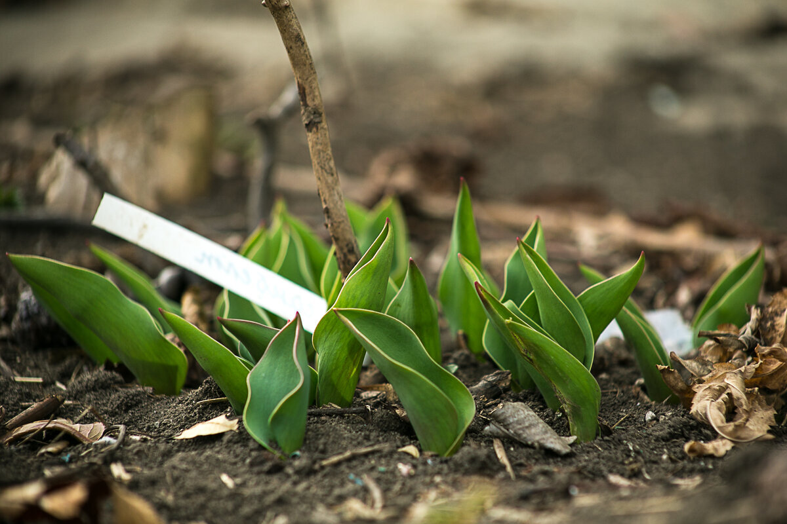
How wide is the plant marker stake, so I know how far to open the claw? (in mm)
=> 15 mm.
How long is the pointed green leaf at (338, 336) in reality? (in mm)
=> 71 mm.
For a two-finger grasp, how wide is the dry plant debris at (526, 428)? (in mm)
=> 12 mm.
